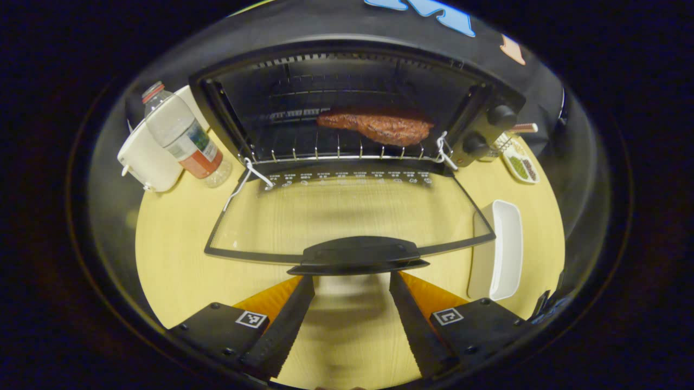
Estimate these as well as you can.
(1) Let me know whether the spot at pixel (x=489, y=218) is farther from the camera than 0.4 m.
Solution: nope
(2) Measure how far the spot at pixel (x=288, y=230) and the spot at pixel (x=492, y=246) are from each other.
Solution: roughly 0.249 m
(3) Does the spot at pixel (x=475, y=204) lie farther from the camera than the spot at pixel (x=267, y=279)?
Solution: yep
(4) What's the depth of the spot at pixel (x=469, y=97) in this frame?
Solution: 0.118 m from the camera.
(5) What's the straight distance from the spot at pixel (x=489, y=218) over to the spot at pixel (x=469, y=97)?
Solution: Straight line: 0.174 m.
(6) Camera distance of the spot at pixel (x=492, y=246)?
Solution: Estimated at 0.148 m.
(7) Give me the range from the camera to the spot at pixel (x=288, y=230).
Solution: Maybe 0.190 m.
